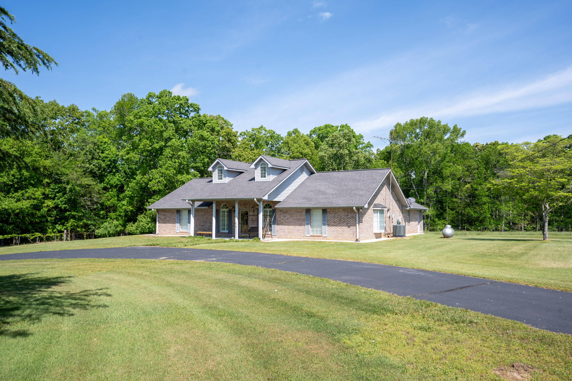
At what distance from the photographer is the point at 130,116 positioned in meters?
40.4

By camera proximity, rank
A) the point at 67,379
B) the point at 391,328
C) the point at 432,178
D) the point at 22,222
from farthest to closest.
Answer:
the point at 432,178 > the point at 22,222 > the point at 391,328 > the point at 67,379

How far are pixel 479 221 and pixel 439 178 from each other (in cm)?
822

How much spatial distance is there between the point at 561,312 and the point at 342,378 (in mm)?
5647

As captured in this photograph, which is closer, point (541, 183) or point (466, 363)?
point (466, 363)

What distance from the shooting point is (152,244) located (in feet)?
77.5

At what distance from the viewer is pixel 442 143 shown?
57.5m

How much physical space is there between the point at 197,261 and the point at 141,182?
27.5 metres

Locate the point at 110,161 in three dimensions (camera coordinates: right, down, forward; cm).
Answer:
(-2128, -348, 4319)

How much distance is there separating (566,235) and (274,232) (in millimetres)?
30428

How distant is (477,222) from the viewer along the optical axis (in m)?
51.4

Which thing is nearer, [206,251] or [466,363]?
[466,363]

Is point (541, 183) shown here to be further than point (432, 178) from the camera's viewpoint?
No

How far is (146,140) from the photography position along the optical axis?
39406 mm

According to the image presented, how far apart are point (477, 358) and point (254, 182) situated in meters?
26.3

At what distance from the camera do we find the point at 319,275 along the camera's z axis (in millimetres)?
11328

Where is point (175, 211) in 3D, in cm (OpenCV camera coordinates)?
(-1072, 206, 3447)

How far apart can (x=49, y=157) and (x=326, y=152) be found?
110 ft

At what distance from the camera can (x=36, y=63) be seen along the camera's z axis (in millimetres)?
8125

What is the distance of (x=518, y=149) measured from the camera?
123 ft

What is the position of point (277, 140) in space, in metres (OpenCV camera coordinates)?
(-1.32, -8.11, 57.97)

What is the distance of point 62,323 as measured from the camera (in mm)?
6461

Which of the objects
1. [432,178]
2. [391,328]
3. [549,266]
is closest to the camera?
[391,328]
